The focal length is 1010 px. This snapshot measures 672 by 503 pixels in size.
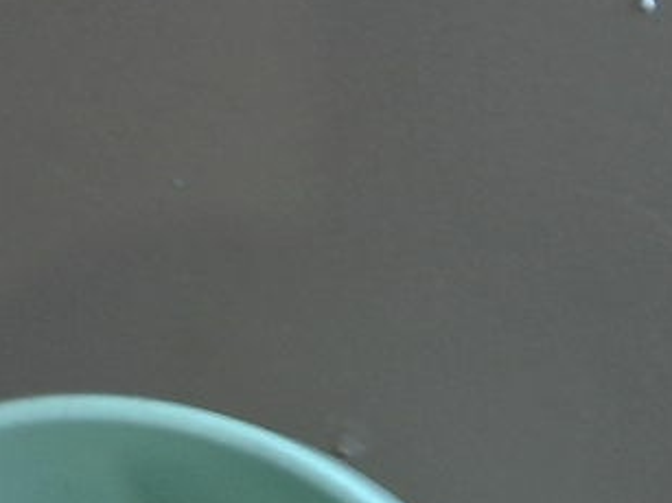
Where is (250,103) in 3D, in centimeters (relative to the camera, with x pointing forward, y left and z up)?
(19.5, 1.6, 2.8)

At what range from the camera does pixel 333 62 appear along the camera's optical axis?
0.191 metres

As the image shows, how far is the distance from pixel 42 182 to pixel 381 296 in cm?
7.1

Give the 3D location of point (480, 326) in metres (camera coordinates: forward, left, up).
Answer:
(0.181, -0.026, -0.014)

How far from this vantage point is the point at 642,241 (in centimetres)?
17.5

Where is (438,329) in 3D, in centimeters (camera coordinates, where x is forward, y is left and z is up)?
(18.3, -1.9, -1.4)

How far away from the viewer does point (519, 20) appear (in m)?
0.183

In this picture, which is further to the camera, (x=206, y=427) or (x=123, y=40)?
(x=123, y=40)

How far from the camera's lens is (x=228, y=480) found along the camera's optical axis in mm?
179

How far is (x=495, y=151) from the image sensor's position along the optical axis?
18.2 cm

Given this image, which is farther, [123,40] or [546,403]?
[123,40]

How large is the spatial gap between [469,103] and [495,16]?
0.055 ft

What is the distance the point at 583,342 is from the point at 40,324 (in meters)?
0.104

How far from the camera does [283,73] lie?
19.4 cm

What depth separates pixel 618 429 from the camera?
173 millimetres

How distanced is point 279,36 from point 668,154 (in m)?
0.076

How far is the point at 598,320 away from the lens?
6.91 inches

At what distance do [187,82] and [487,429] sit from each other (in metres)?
0.087

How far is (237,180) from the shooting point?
19.5 centimetres

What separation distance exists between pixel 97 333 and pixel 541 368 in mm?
85

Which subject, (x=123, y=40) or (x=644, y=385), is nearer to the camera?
(x=644, y=385)
